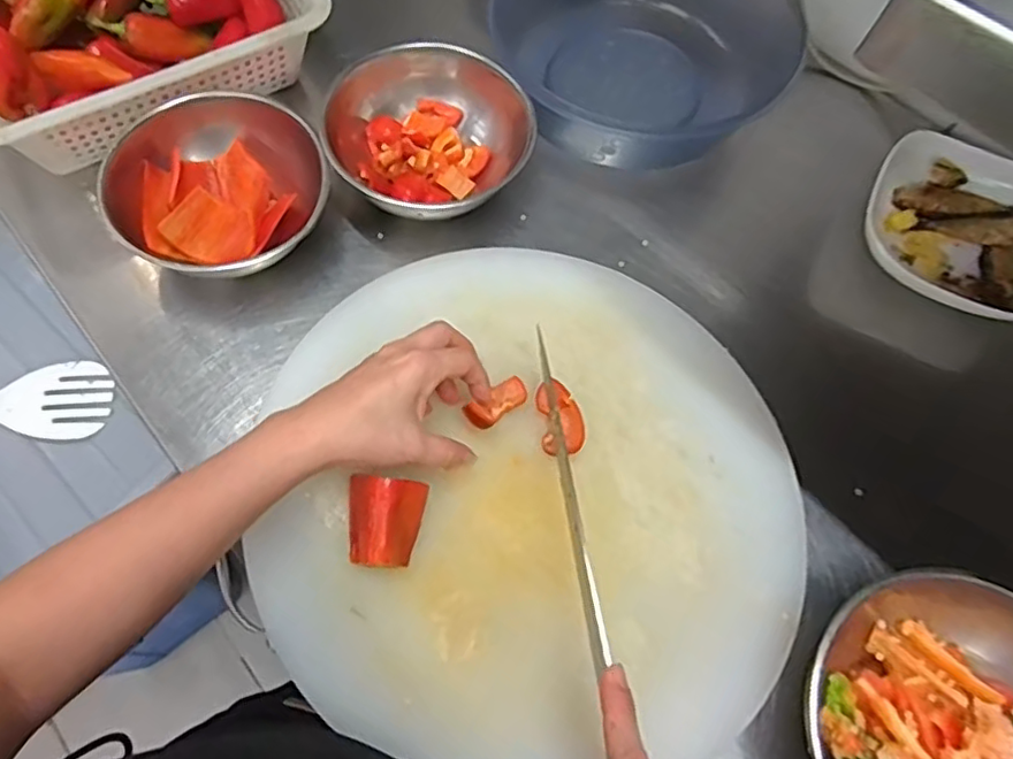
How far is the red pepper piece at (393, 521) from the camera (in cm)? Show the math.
Edge pixels: (388, 478), (388, 568)
True span ~ 5.8 cm
Span in the image = 568 - 478 = 90 px
Focal length ~ 680 px
Depth = focal length * true span / span in the image = 680 * 5.8 / 90 = 43.8 cm
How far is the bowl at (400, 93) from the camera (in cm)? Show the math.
Edge pixels: (320, 131), (537, 131)
True span ~ 18.1 cm
Span in the image = 537 - 320 = 217 px
Depth = focal length * true span / span in the image = 680 * 18.1 / 217 = 56.7 cm
